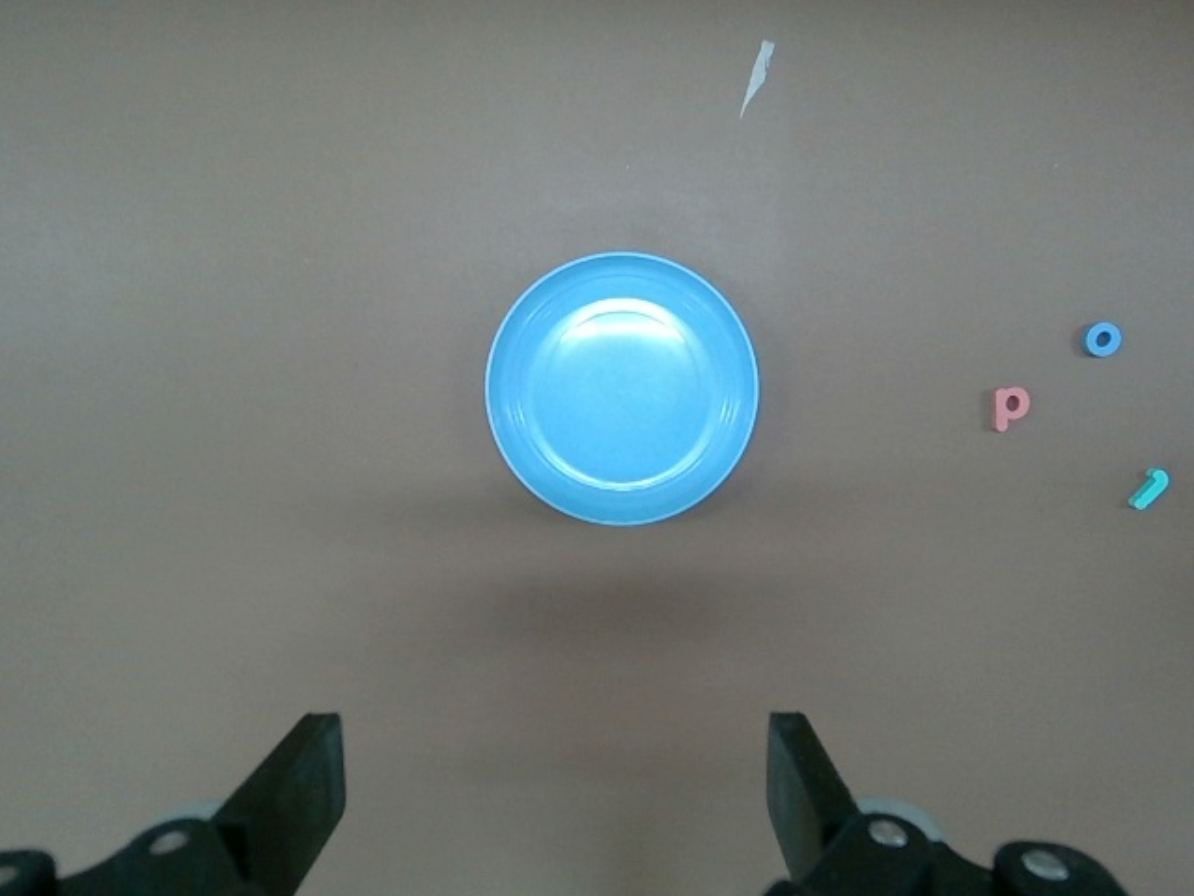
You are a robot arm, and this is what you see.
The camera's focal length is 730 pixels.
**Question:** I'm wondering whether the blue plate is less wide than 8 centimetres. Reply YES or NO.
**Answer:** NO.

